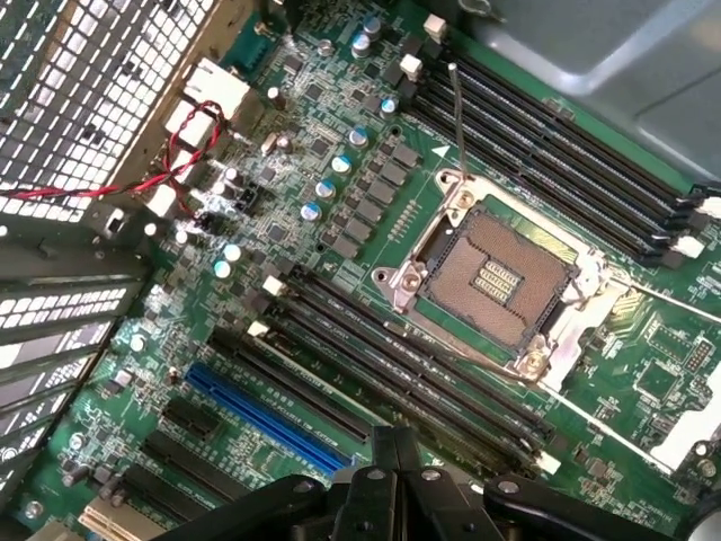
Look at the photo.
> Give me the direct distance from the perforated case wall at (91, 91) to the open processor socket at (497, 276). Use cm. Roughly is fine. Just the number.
18
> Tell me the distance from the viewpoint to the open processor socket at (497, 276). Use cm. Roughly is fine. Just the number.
21
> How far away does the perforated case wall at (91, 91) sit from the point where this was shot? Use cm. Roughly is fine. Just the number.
15
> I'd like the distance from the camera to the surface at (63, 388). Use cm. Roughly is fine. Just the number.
21
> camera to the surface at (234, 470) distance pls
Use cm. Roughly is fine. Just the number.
22
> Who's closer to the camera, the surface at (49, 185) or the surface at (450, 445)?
surface at (49, 185)
